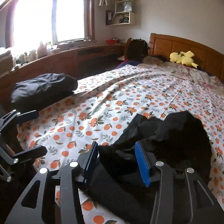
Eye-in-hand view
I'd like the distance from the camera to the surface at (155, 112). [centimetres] Approx. 43.2 cm
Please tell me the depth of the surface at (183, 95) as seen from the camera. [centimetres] Approx. 56.9 cm
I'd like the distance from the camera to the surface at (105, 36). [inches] Approx. 72.3 in
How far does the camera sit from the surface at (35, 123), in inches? Approx. 14.2 in
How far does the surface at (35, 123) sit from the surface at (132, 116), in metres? Approx. 0.405 m
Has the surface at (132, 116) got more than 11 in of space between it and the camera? Yes
